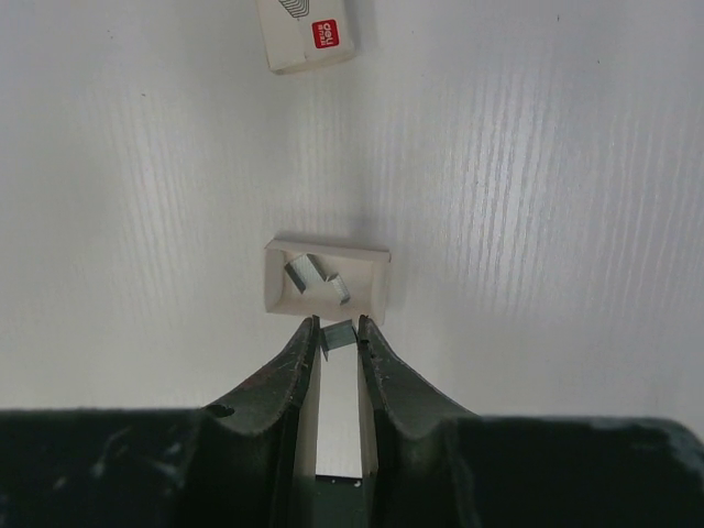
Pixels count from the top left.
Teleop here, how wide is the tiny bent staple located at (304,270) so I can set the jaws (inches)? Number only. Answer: 0.6
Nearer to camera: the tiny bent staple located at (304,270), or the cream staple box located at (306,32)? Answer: cream staple box
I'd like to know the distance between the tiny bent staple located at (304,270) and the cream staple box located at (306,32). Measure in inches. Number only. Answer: 3.7
